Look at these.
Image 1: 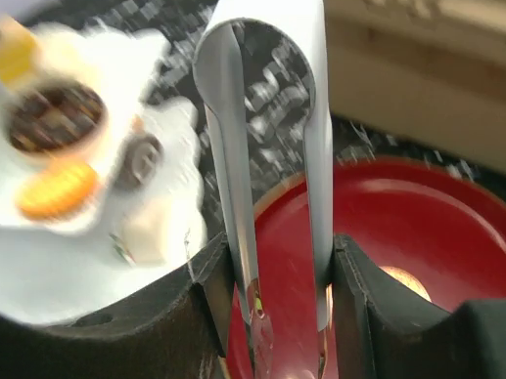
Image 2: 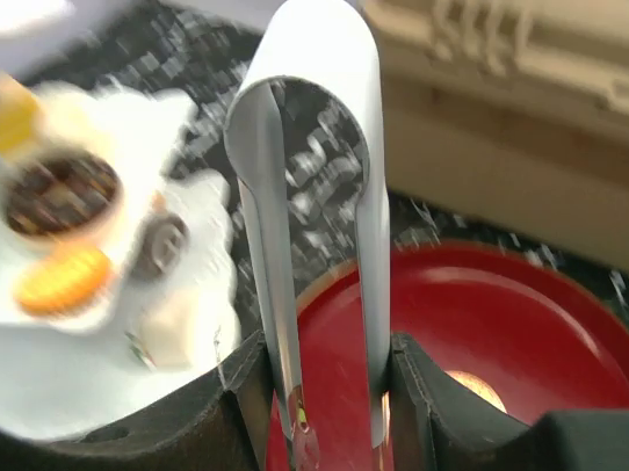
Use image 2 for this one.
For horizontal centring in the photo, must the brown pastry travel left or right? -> Right.
